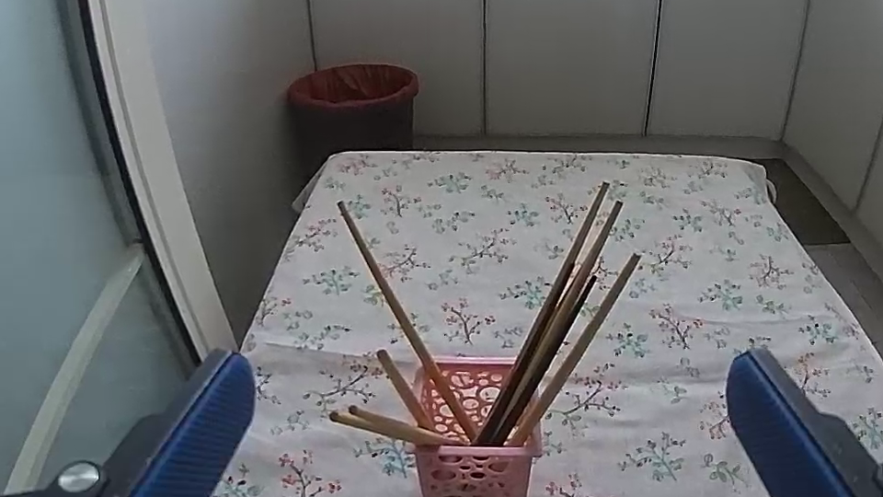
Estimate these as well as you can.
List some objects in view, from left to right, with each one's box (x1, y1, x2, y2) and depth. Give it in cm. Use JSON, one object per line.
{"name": "brown trash can", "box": [287, 64, 419, 180], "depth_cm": 99.6}
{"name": "wooden chopstick", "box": [476, 201, 624, 445], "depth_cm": 32.0}

